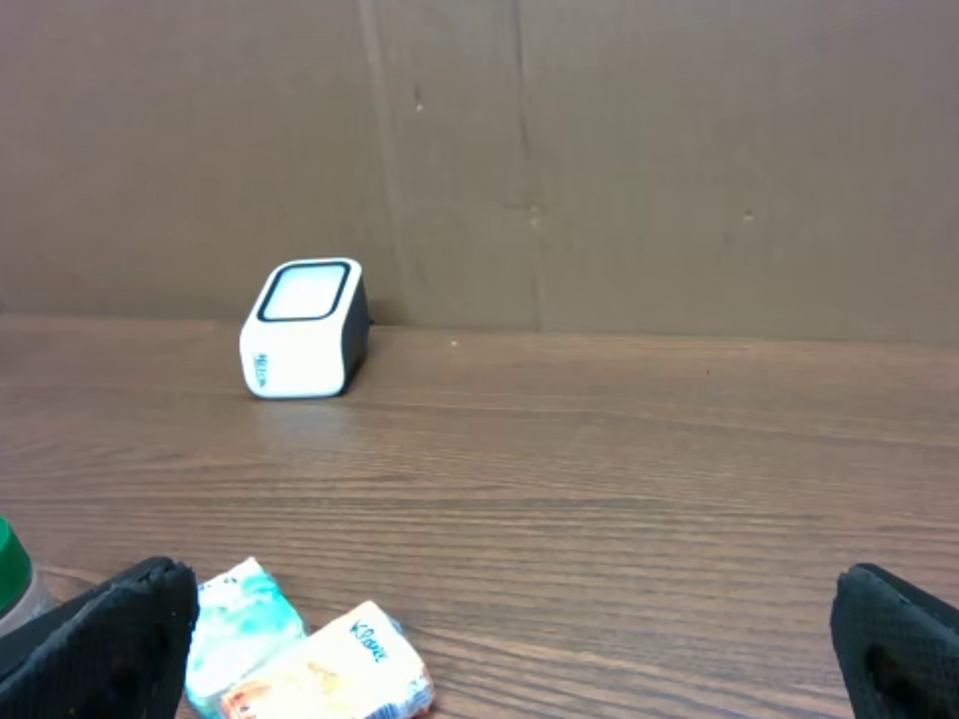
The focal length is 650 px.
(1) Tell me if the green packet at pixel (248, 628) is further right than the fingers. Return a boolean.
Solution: false
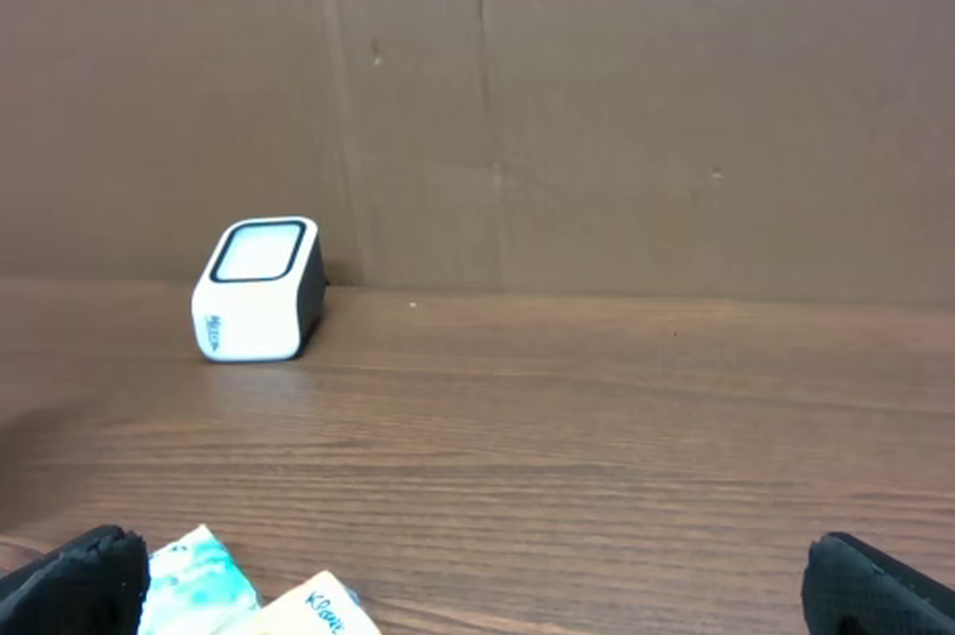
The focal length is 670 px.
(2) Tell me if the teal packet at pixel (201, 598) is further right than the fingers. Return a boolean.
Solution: false
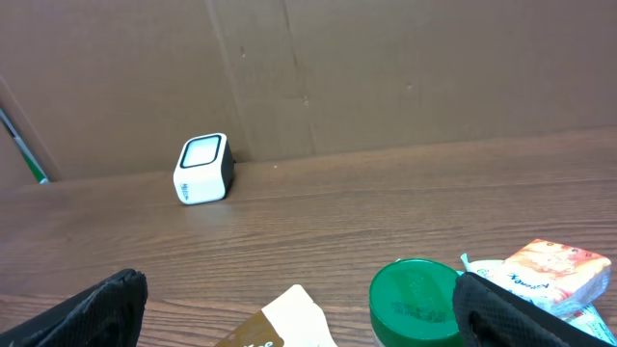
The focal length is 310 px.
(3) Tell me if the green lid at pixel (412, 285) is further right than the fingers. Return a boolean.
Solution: true
